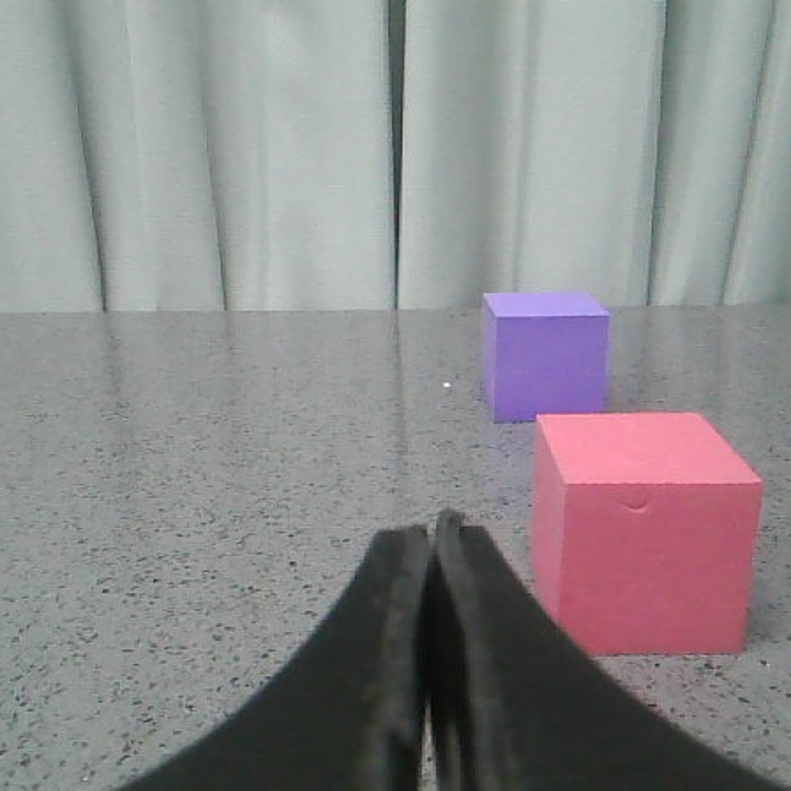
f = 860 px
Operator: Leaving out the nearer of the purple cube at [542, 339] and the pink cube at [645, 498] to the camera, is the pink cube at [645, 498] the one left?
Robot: no
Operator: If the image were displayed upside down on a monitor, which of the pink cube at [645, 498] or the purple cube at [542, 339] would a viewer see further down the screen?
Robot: the purple cube
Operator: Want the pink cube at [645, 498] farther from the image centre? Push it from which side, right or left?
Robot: left
